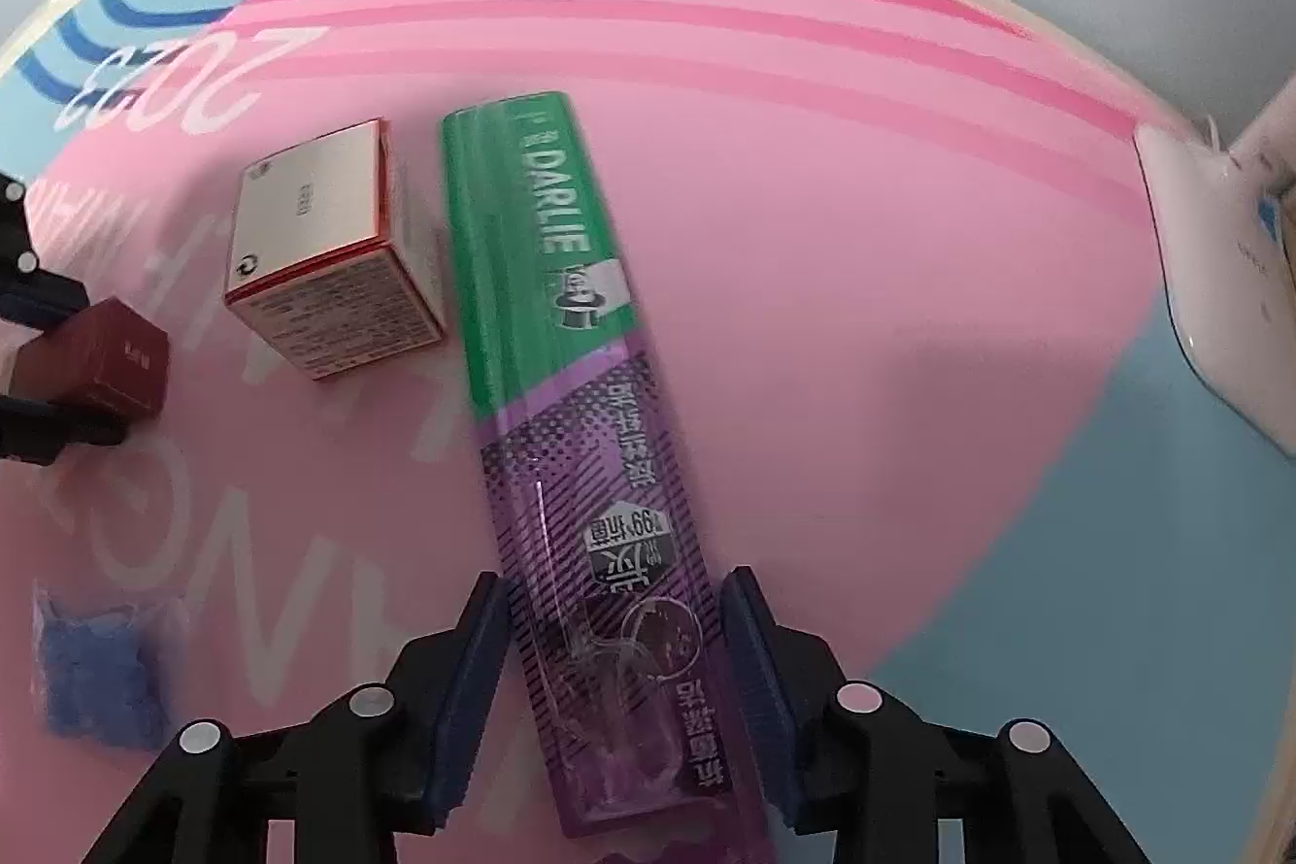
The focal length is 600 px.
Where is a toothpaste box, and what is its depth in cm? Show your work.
Position in the image: (569, 412)
Opposite edges: (496, 534), (684, 486)
Size in the image = sqrt((684 - 496)**2 + (534 - 486)**2) = 194 px
Actual size ~ 4.2 cm
Distance from the camera = focal length * actual size / size in the image = 600 * 4.2 / 194 = 13.0 cm
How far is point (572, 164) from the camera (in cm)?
15.7
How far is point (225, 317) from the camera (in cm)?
15.0
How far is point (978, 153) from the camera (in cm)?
16.1
